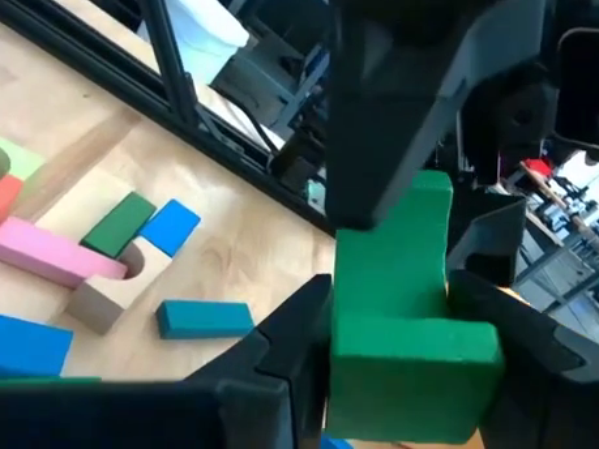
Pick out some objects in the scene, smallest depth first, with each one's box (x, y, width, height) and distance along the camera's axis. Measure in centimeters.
1. natural wood block: [67, 238, 105, 96]; 25.2 cm
2. blue block: [157, 300, 97, 39]; 29.3 cm
3. natural wood block: [34, 170, 98, 73]; 32.4 cm
4. blue block: [140, 200, 61, 57]; 33.6 cm

